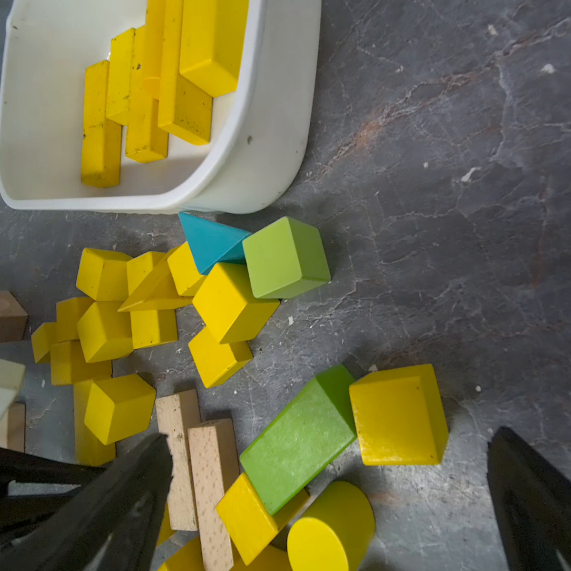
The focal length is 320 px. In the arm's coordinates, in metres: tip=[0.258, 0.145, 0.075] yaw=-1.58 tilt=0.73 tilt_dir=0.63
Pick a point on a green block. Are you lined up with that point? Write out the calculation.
Green block: at (311, 431)
Spot straight below the gripper: (369, 422)
Error right in the picture ≈ -0.028 m
Error up in the picture ≈ -0.008 m
Picture right, in the arm's axes = (cos(yaw), sin(yaw)) = (cos(-1.58), sin(-1.58)) = (-0.009, -1.000)
Picture up, in the arm's axes = (-sin(yaw), cos(yaw)) = (1.000, -0.009)
Move = error right · picture right + error up · picture up = -0.028 · (-0.009, -1.000) + (-0.008) · (1.000, -0.009) = (-0.008, 0.028) m
Target = tip + move = (0.258, 0.145) + (-0.008, 0.028) = (0.250, 0.173) m
Distance to move = √((-0.008)² + 0.028²) = 0.029 m
Lined up (within 0.02 m)? 0.029 ≥ 0.02, so no
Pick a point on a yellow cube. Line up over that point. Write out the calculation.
Yellow cube: at (235, 314)
Spot straight below the gripper: (369, 422)
Error right in the picture ≈ -0.072 m
Error up in the picture ≈ 0.038 m
Picture right, in the arm's axes = (cos(yaw), sin(yaw)) = (cos(-1.58), sin(-1.58)) = (-0.009, -1.000)
Picture up, in the arm's axes = (-sin(yaw), cos(yaw)) = (1.000, -0.009)
Move = error right · picture right + error up · picture up = -0.072 · (-0.009, -1.000) + 0.038 · (1.000, -0.009) = (0.039, 0.072) m
Target = tip + move = (0.258, 0.145) + (0.039, 0.072) = (0.297, 0.217) m
Distance to move = √(0.039² + 0.072²) = 0.082 m
Lined up before the move (within 0.02 m)? 0.082 ≥ 0.02, so no
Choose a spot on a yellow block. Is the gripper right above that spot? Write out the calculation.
Yellow block: at (121, 399)
Spot straight below the gripper: (369, 422)
Error right in the picture ≈ -0.179 m
Error up in the picture ≈ -0.016 m (measured parallel to the ground, though from here the point appears above the landing spot)
Picture right, in the arm's axes = (cos(yaw), sin(yaw)) = (cos(-1.58), sin(-1.58)) = (-0.009, -1.000)
Picture up, in the arm's axes = (-sin(yaw), cos(yaw)) = (1.000, -0.009)
Move = error right · picture right + error up · picture up = -0.179 · (-0.009, -1.000) + (-0.016) · (1.000, -0.009) = (-0.014, 0.179) m
Target = tip + move = (0.258, 0.145) + (-0.014, 0.179) = (0.244, 0.324) m
Distance to move = √((-0.014)² + 0.179²) = 0.180 m
Lined up (within 0.02 m)? 0.180 ≥ 0.02, so no
